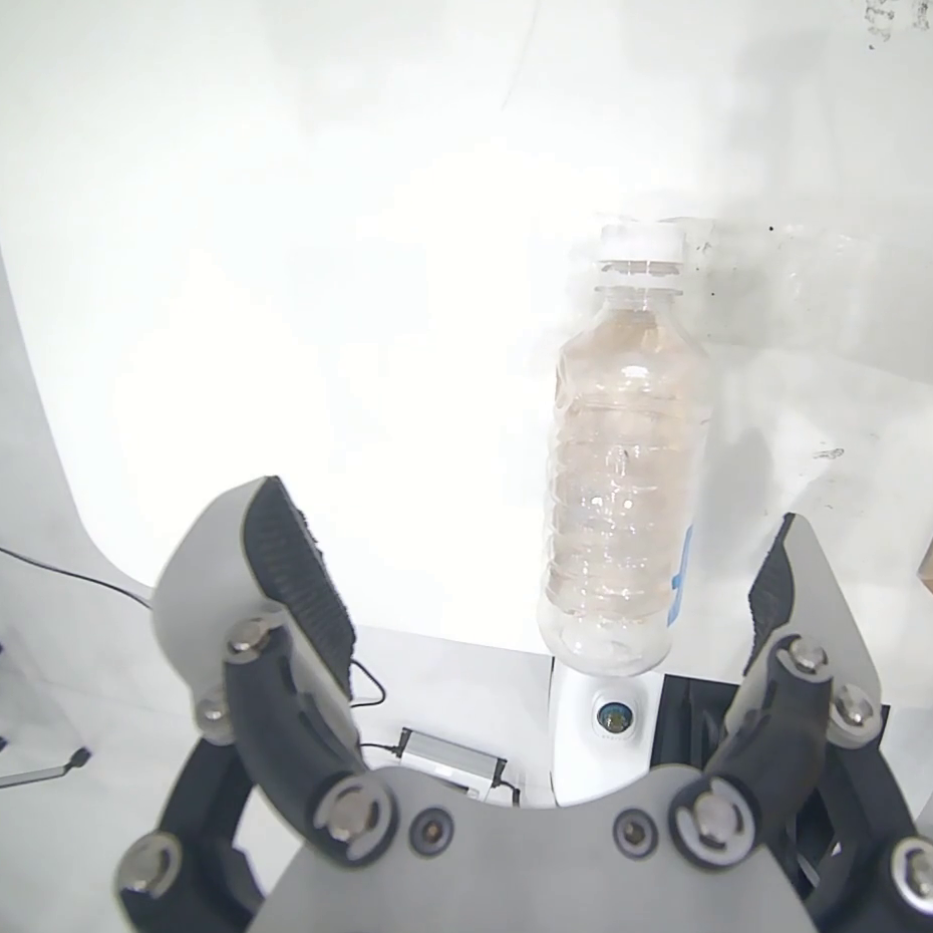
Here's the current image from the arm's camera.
Prompt: gripper aperture needed for the bottle at (x=632, y=391)?
Response: Roughly 58 mm.

Prompt: What does the bottle at (x=632, y=391) measure lengthwise?
Response: Somewhere around 177 mm.

Prompt: Tell me the distance between the camera and the white cap at (x=632, y=241).
Response: 158 mm, roughly.

